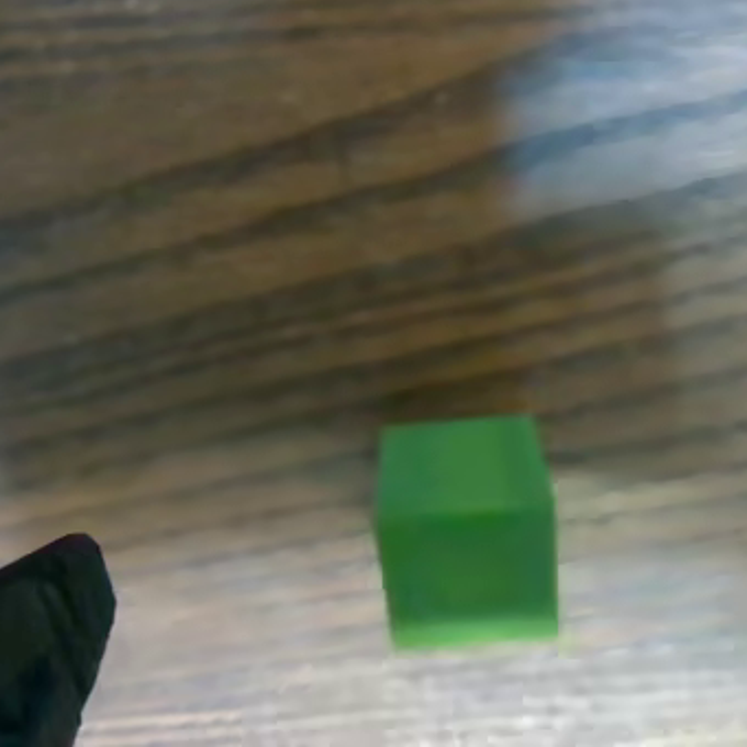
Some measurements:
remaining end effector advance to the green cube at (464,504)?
0.6 cm
